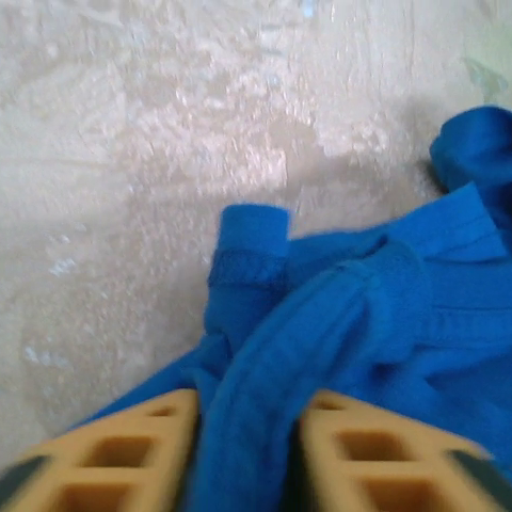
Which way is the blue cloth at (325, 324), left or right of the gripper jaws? Right
